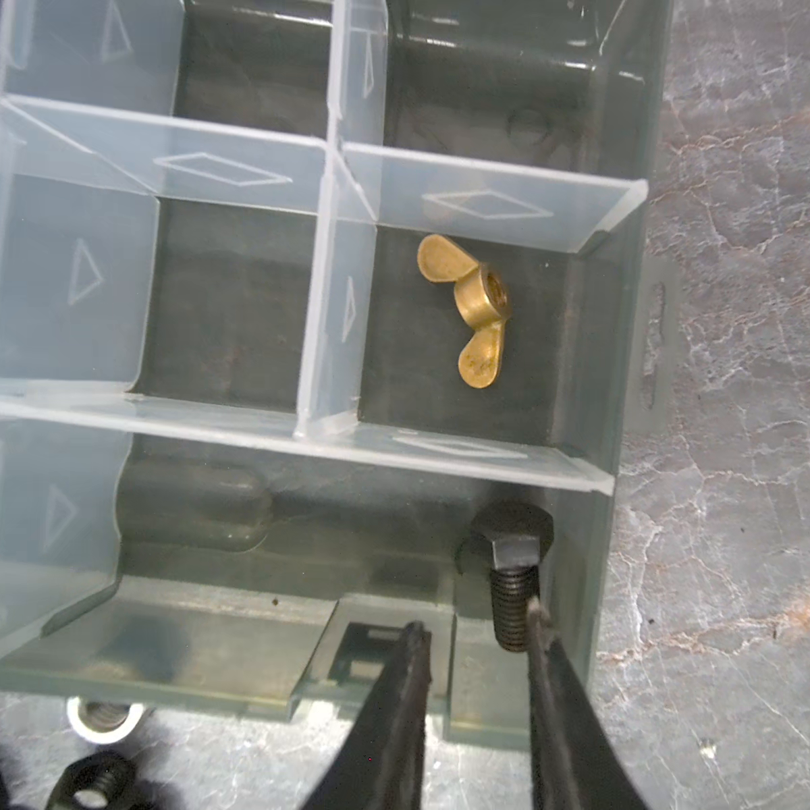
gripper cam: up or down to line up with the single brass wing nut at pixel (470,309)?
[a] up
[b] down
[a] up
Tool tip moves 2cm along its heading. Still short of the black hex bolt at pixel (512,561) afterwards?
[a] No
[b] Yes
[b] Yes
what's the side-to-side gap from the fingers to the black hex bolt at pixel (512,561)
Right by 0.9cm
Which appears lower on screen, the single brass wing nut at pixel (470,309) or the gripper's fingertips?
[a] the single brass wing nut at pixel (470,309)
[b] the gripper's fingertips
[b] the gripper's fingertips
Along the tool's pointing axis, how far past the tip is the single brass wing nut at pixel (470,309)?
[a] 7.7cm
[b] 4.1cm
[a] 7.7cm
